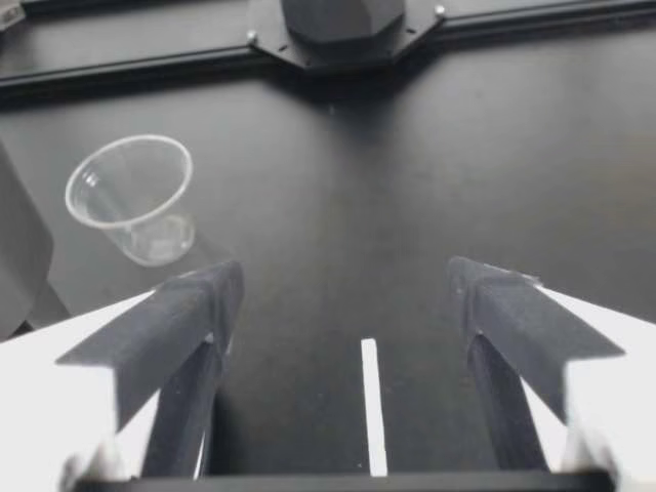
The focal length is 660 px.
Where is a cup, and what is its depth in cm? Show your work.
Position in the image: (133, 201)
Edges: (127, 137), (131, 258)
Size in the image = √((131 − 127)² + (258 − 137)²) = 121 px
Real size ≈ 9.2 cm
Distance = focal length × real size / size in the image = 660 × 9.2 / 121 = 50.2 cm
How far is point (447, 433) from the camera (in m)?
0.394
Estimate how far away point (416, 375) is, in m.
0.421
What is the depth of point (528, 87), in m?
0.589
